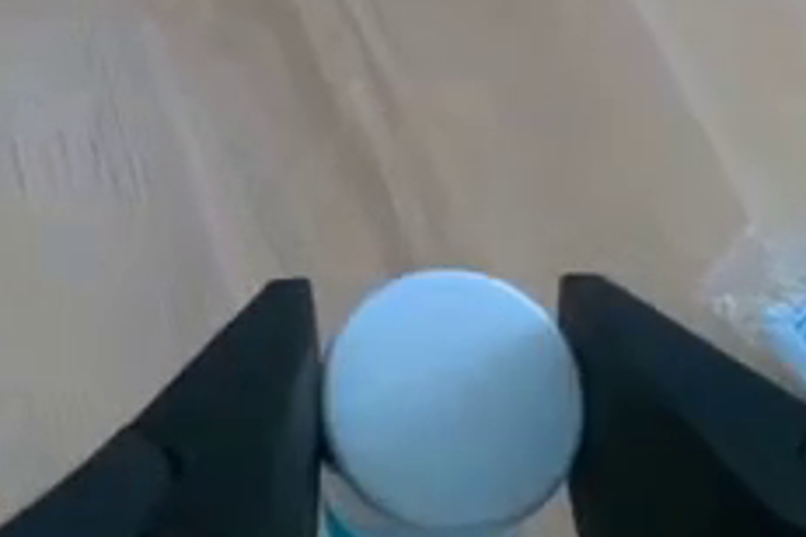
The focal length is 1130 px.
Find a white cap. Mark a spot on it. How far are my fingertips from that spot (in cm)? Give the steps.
Where the fingertips would meet: at (452, 316), depth ≈ 10.9 cm
White cap: at (448, 385), depth ≈ 9.2 cm
Ahead = object depth - fingertip depth = 9.2 - 10.9 = -1.7 cm
Right of the fingertips ≈ -0.2 cm
Down from the fingertips ≈ 0.3 cm
Total distance = √(ahead² + right² + down²) = √((-1.7)² + (-0.2)² + 0.3²) = 1.7 cm
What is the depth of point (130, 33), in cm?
21.2
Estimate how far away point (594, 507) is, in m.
0.089
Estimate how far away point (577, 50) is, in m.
0.213
